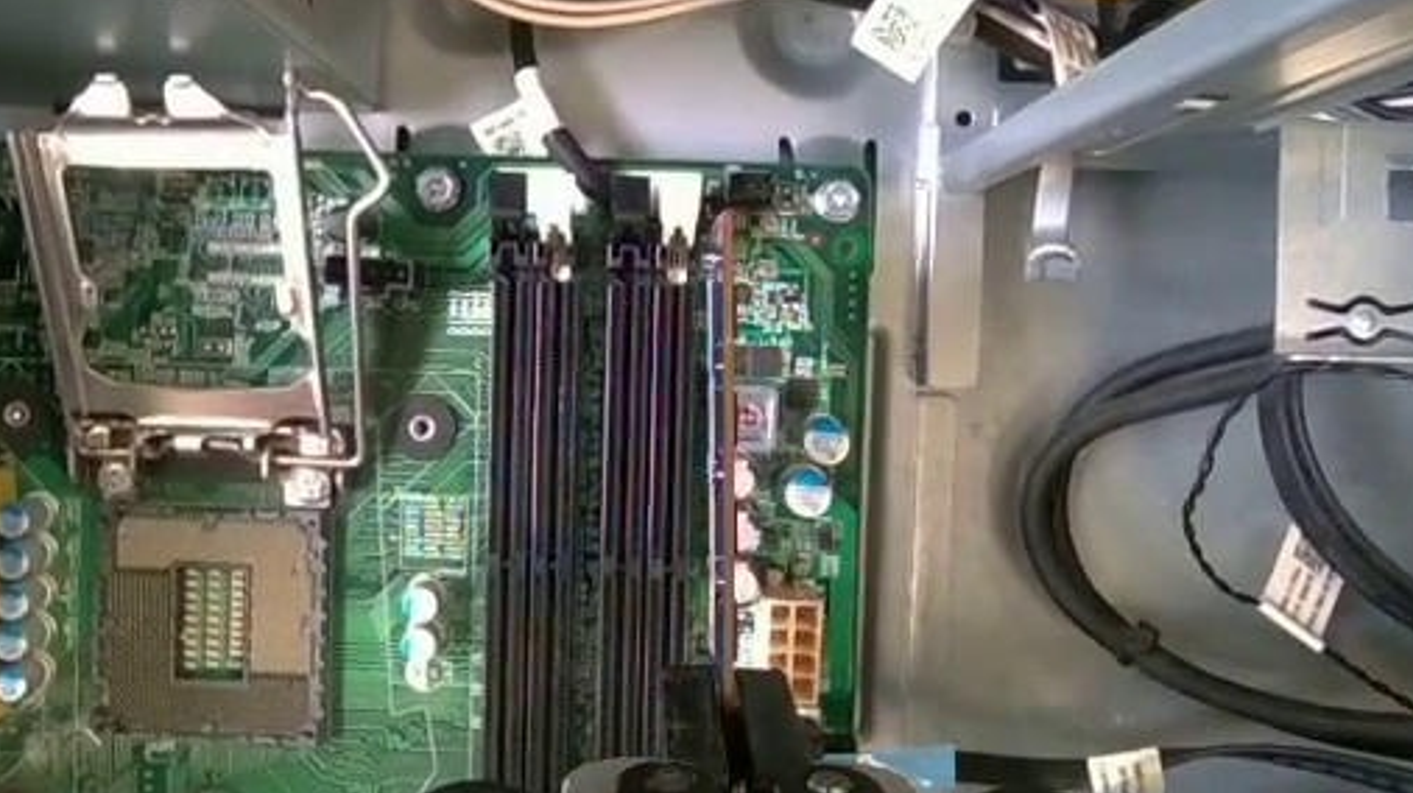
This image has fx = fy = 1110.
**If the square metal-framed processor socket were shoved to the left across the picture, would it head toward the edge or the middle?
Options: the edge | the middle**
the edge

**To get the ram sliding away from the square metal-framed processor socket, which side of it do I hit, right or left, camera view?
Options: left | right**
left

